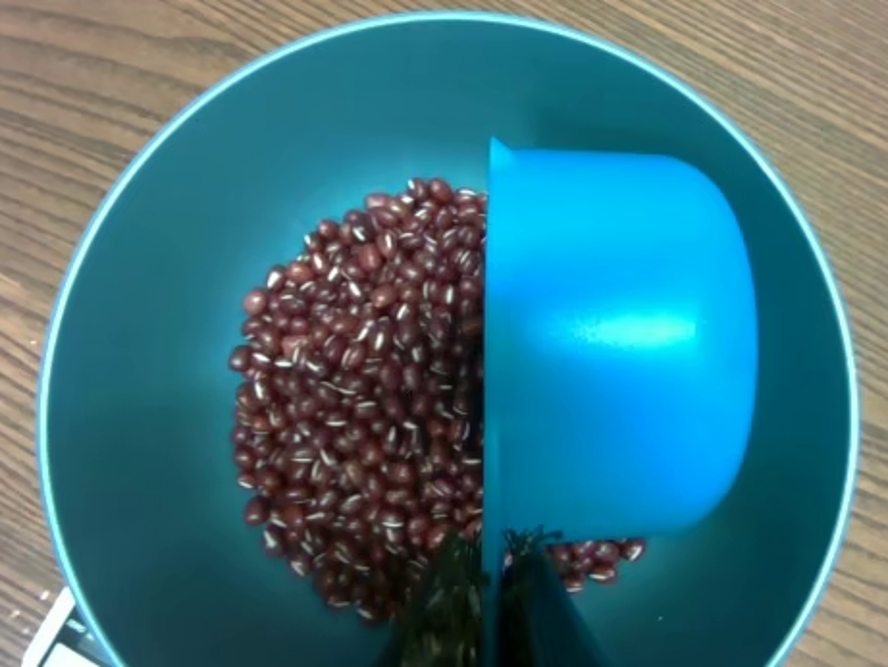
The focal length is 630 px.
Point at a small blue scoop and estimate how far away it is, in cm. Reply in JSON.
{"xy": [621, 301], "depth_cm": 10.1}
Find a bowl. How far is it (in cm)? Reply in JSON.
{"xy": [365, 108], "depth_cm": 15.5}
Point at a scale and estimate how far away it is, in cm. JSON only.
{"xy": [56, 654], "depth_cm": 19.3}
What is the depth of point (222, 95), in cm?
13.0
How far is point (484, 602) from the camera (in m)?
0.07
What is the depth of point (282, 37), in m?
0.24
